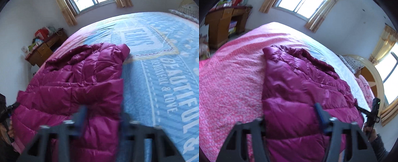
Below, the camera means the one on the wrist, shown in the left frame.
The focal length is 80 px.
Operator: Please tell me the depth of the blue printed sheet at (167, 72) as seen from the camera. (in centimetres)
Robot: 13.8 centimetres
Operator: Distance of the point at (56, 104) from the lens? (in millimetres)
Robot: 145 millimetres
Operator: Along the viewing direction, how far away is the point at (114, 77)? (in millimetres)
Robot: 152 millimetres
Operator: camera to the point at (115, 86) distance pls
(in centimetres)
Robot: 12.3 centimetres
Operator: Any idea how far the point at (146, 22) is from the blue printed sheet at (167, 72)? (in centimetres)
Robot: 47.5 centimetres
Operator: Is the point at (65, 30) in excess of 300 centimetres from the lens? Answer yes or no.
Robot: no
